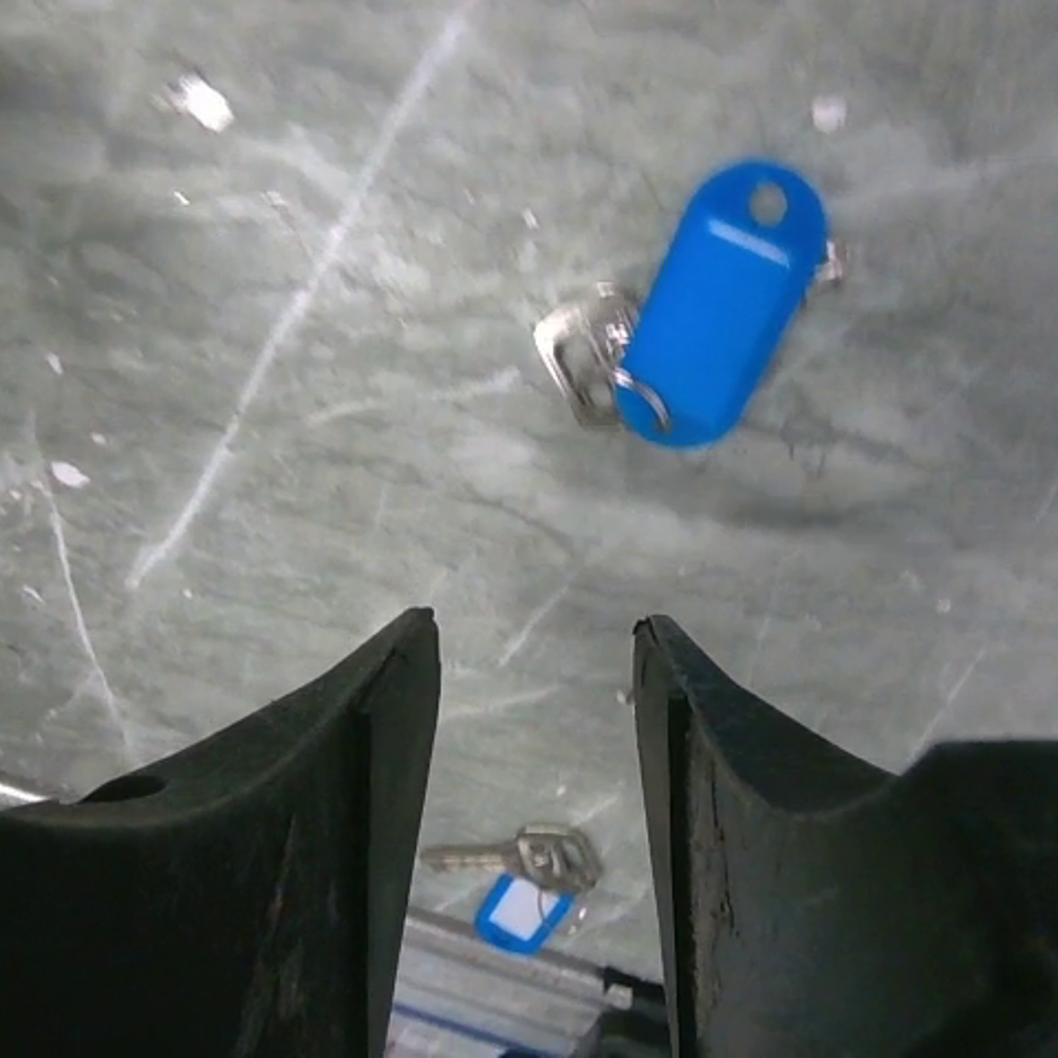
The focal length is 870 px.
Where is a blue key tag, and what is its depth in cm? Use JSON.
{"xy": [746, 252], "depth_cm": 13.4}
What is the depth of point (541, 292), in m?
0.148
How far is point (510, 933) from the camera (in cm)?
27.1
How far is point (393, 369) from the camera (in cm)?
16.2
